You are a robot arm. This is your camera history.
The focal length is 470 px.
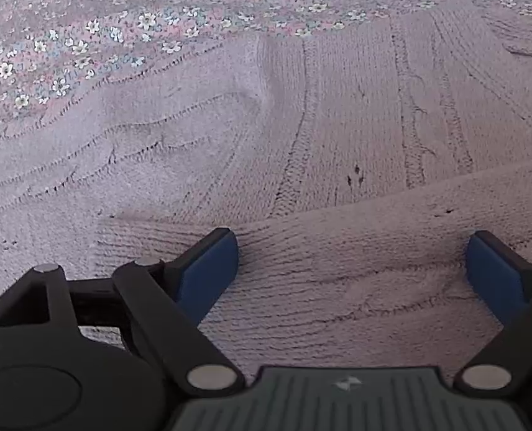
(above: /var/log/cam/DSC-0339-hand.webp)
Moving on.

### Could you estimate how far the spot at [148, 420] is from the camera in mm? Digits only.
58

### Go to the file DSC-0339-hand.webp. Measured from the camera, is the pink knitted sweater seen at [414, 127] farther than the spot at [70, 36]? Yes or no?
no

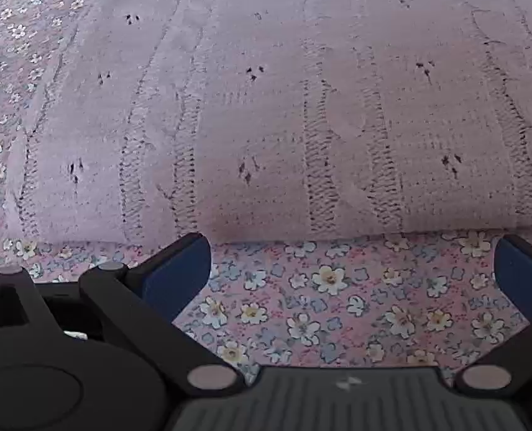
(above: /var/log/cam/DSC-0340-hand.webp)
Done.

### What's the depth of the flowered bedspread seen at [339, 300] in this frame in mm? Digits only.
174

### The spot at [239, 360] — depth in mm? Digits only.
174

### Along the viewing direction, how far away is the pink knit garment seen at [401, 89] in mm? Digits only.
182

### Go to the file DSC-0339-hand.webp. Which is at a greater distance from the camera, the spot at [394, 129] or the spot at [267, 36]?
spot at [267, 36]

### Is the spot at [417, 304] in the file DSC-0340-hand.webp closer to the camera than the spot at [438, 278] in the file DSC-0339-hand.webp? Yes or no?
no

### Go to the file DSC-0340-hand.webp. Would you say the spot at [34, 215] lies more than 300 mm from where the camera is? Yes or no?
no

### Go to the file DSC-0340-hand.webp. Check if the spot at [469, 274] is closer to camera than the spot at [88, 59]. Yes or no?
yes

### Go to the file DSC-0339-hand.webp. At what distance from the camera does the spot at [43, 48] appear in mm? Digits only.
293

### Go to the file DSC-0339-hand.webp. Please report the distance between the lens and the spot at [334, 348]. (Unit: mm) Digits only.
143

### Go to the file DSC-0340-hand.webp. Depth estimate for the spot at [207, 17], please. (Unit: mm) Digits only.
227

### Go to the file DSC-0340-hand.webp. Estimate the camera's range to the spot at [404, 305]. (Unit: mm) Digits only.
168

